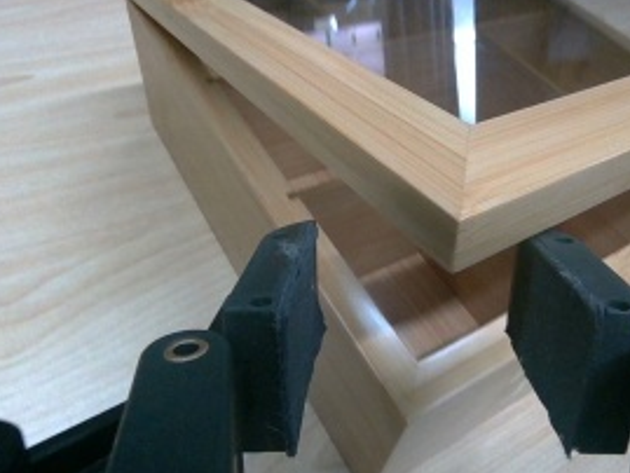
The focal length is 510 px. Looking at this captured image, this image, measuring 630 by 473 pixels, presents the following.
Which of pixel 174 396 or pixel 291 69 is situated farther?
pixel 291 69

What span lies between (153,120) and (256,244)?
142mm

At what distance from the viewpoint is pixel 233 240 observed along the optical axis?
21.7cm

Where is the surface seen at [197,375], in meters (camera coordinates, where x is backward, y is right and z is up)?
(-0.066, -0.015, -0.018)

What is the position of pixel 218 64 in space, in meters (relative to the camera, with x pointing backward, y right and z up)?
(-0.160, -0.029, 0.053)

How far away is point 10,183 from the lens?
0.261 m

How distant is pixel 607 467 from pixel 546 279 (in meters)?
0.153

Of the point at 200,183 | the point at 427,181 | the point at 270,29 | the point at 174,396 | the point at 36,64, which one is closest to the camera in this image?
the point at 174,396

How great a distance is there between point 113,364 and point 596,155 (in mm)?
185

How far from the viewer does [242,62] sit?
0.137 metres

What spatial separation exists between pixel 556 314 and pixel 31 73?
1.106 feet

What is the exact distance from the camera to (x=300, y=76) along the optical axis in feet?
0.399

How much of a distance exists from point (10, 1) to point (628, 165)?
1.362 ft

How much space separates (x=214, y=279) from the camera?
0.761 feet

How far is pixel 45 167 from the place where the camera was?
0.271 meters

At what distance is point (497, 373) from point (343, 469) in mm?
77

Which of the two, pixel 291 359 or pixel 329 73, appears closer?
pixel 291 359

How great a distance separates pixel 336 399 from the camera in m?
0.163

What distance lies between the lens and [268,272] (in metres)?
0.083

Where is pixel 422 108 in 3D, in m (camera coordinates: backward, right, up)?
(-0.103, 0.022, 0.026)

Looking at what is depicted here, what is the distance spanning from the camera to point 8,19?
357 millimetres

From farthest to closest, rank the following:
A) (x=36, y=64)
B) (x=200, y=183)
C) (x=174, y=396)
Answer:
(x=36, y=64) → (x=200, y=183) → (x=174, y=396)
